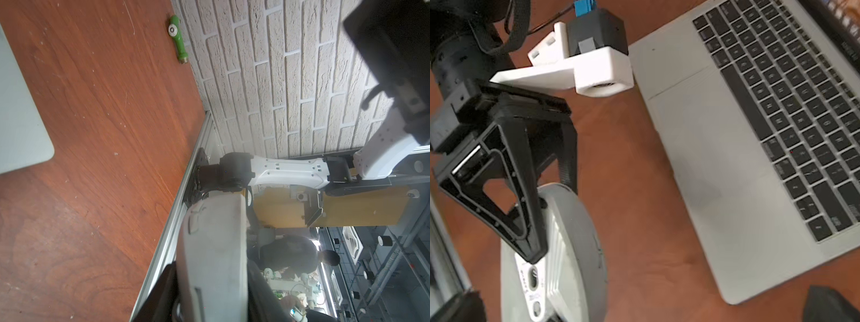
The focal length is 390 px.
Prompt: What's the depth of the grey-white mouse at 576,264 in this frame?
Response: 22.8 cm

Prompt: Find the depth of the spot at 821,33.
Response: 39.3 cm

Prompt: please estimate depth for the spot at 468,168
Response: 24.4 cm

